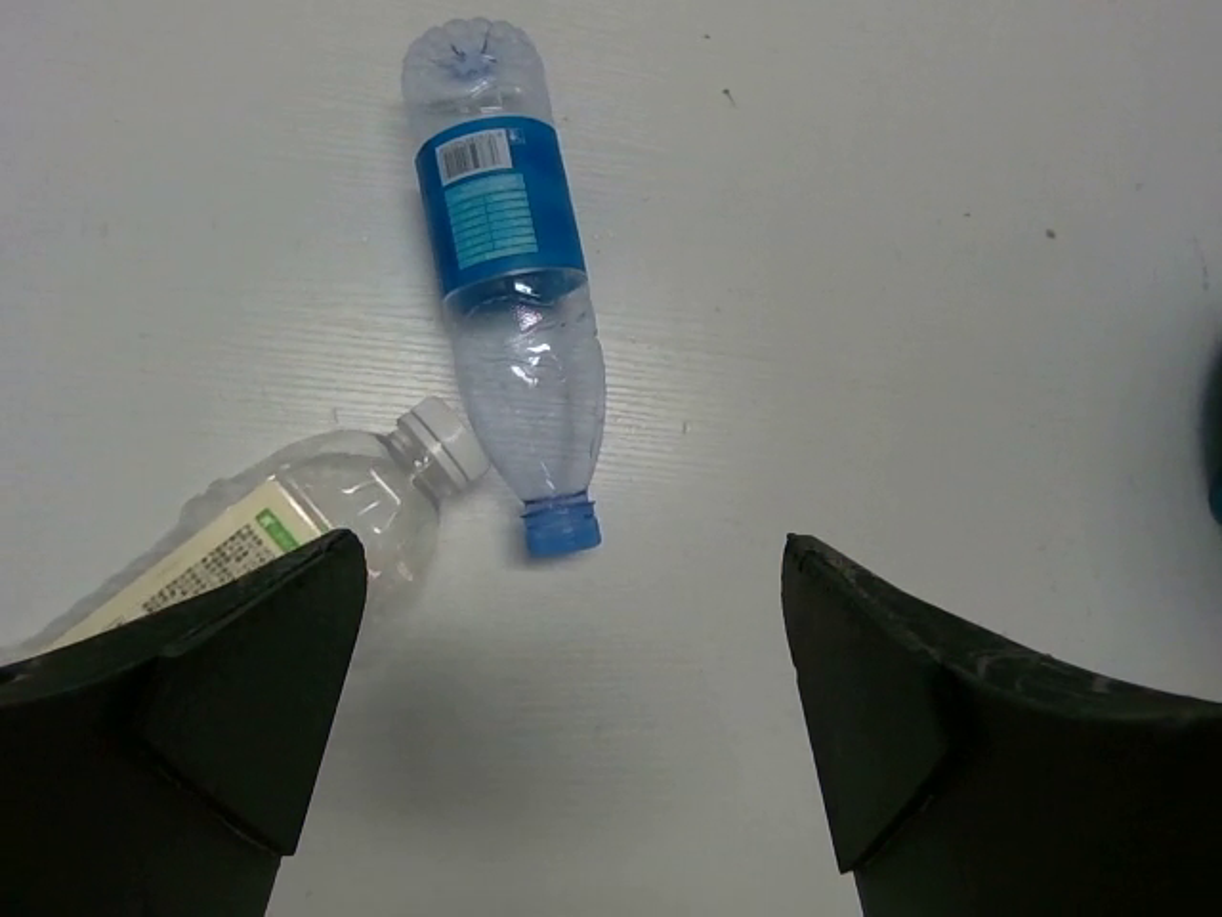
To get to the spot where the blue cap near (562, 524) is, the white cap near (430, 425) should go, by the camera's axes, 2.0 inches right, 1.6 inches down and 0.7 inches forward.
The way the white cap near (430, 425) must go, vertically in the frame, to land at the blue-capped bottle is up.
